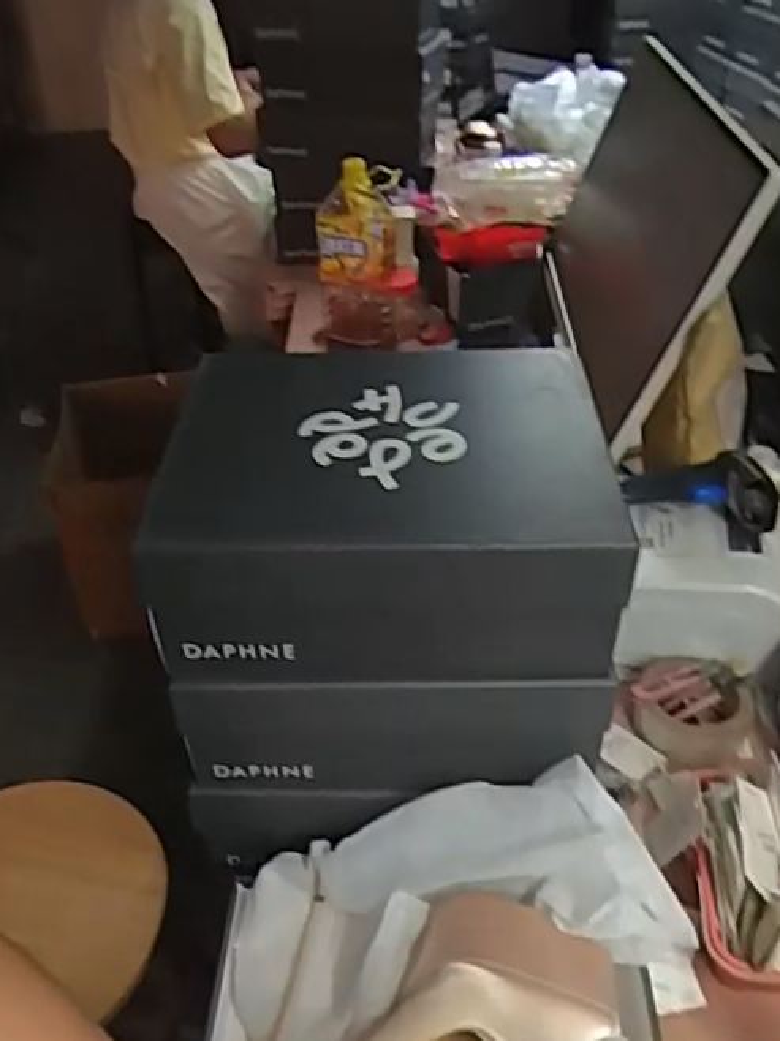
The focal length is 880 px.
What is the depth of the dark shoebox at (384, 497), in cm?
63.1
